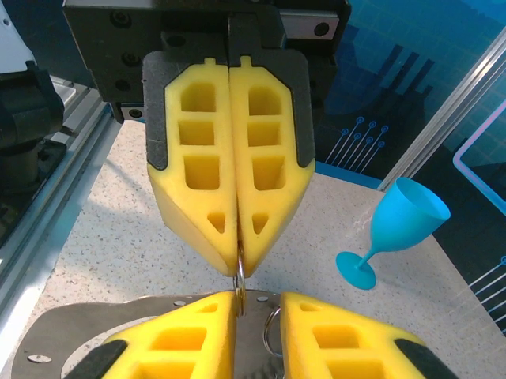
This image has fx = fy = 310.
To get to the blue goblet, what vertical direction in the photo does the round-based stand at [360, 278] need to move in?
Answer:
up
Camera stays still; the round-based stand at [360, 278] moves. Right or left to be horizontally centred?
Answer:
left
